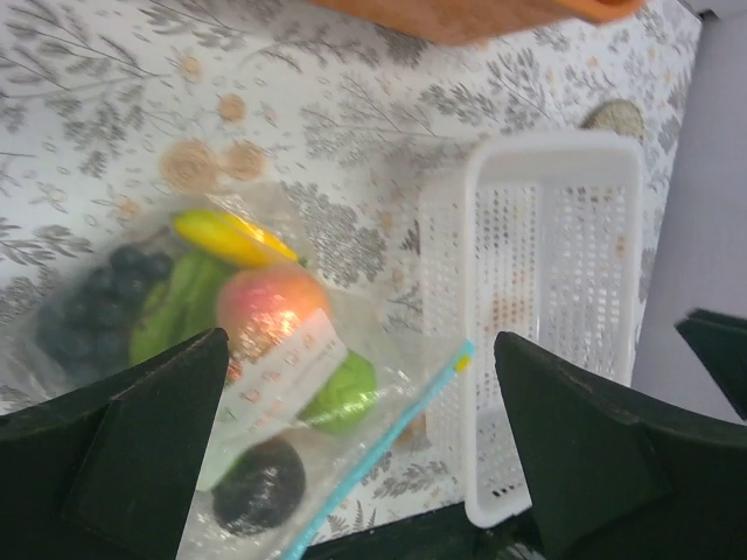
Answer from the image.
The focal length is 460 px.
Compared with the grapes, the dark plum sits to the right in the photo.
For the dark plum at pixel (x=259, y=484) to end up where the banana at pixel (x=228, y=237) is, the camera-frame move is 21 millimeters to the left, 158 millimeters up and 6 millimeters forward.
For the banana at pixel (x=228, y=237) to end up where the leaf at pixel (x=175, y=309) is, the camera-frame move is 34 millimeters to the left, 47 millimeters down and 1 millimeter back.
